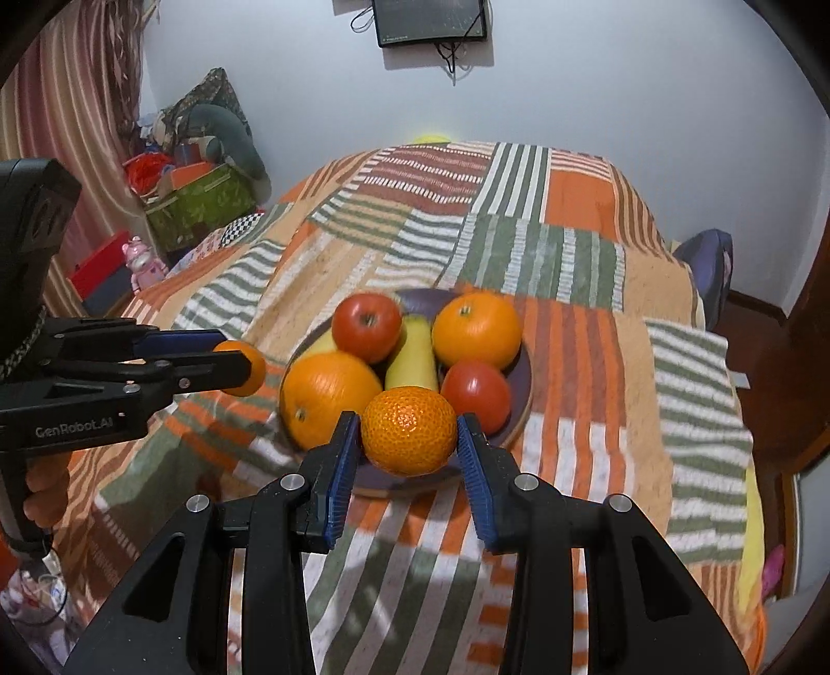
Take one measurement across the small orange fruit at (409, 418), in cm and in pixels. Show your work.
Actual size ≈ 3.2 cm
Edge pixels: (409, 386), (409, 475)
Size in the image = 475 - 386 = 89 px
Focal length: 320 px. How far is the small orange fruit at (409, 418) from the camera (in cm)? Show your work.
Distance from the camera = focal length * actual size / size in the image = 320 * 3.2 / 89 = 11.5 cm
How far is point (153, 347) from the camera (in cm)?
13.5
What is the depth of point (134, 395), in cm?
7.6
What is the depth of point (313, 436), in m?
0.174
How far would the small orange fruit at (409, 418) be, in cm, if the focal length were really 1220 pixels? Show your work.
Distance from the camera = focal length * actual size / size in the image = 1220 * 3.2 / 89 = 43.9 cm
